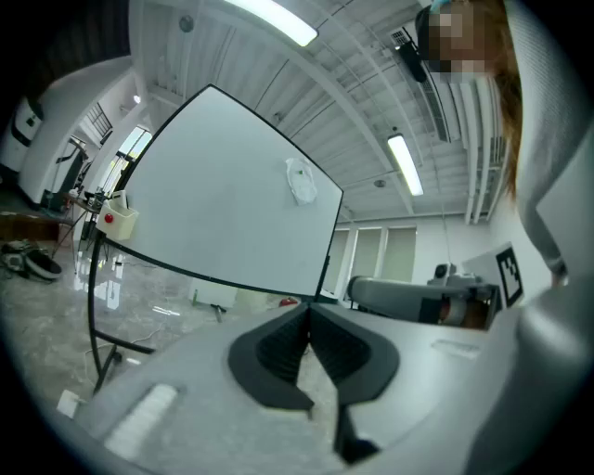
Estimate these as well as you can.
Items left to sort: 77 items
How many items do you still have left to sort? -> I have 77 items left to sort.
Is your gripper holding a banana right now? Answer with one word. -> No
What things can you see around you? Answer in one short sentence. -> I can see a whiteboard with a black frame, ceiling lights, windows with blinds, a person, a black-and-white marker on the wall, shoes on the floor and black gripper fingers.
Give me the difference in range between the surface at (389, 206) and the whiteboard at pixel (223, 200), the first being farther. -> 7.2ft
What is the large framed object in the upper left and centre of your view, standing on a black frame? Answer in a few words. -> A whiteboard on a stand
